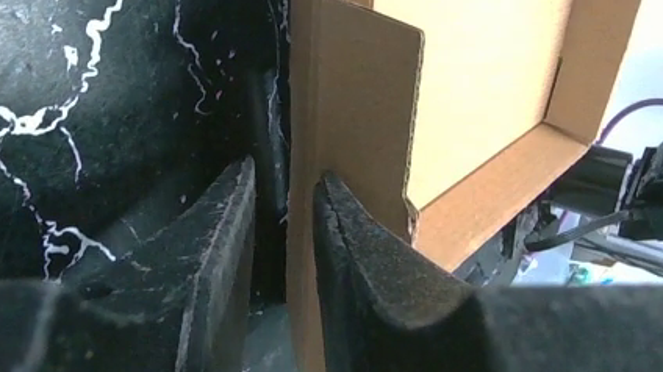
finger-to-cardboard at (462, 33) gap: 116 mm
